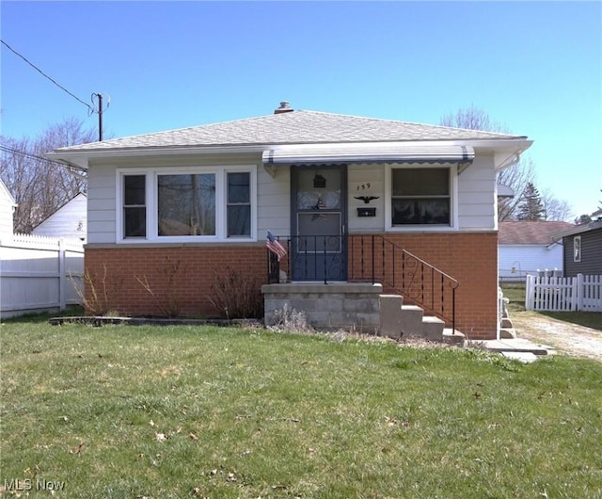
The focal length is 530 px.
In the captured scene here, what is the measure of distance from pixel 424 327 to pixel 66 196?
31.7 m

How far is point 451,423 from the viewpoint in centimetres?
437

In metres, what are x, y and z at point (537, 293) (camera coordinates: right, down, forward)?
(7.73, 1.43, 17.38)

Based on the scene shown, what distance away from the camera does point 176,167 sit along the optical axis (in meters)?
10.0

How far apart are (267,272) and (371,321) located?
224cm

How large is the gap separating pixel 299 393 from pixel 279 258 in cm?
409

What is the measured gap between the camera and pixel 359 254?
376 inches

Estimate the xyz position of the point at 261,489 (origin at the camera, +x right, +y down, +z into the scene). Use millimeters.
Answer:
(-244, 1494, 3320)

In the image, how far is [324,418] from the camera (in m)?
4.43

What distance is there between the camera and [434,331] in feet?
26.7

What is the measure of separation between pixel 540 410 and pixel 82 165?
9.20 metres

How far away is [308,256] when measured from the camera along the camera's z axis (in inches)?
381

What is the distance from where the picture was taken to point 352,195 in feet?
31.6

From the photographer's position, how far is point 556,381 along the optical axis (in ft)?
19.1

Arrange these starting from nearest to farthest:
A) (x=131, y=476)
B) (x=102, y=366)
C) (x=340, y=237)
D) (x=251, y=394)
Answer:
(x=131, y=476) → (x=251, y=394) → (x=102, y=366) → (x=340, y=237)

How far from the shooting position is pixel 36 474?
11.5 feet

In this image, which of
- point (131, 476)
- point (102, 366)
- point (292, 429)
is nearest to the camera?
point (131, 476)

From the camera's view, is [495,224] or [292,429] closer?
[292,429]

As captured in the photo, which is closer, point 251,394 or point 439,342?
point 251,394

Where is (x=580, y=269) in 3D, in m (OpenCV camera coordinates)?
(12.17, 0.88, 23.12)

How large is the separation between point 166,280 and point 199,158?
236cm

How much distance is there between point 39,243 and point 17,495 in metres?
10.5

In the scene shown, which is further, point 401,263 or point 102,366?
point 401,263
